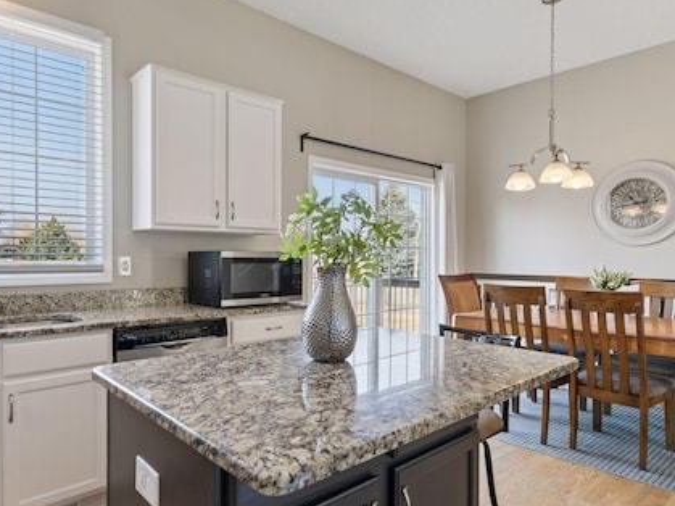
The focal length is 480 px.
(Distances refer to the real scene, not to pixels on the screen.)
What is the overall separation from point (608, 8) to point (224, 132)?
119 inches

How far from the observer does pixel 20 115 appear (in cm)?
254

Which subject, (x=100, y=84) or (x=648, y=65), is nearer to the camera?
(x=100, y=84)

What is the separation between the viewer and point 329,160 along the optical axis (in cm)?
410

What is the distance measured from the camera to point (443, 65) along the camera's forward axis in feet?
15.5

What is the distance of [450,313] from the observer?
4163 millimetres

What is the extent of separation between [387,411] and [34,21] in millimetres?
2786

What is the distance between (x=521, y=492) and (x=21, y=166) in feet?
10.3

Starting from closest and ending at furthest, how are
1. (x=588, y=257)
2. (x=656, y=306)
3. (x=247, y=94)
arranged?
(x=247, y=94) < (x=656, y=306) < (x=588, y=257)

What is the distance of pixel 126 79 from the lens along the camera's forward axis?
2.88 m

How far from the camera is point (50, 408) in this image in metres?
2.07

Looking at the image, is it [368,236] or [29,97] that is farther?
[29,97]

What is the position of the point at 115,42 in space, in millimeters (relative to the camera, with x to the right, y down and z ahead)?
(-1329, -1252, 2847)

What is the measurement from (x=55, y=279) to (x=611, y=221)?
181 inches

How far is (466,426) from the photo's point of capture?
1.36 metres

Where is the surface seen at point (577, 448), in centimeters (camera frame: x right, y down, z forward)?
(149, 122, 307)

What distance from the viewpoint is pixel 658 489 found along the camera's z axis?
2579 millimetres

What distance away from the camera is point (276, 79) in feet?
12.2

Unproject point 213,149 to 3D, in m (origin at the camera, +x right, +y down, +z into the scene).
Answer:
(-0.77, -0.64, 2.95)

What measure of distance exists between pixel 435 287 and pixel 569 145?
1.93m

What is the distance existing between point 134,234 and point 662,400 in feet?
10.8

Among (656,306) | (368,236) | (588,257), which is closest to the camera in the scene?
(368,236)
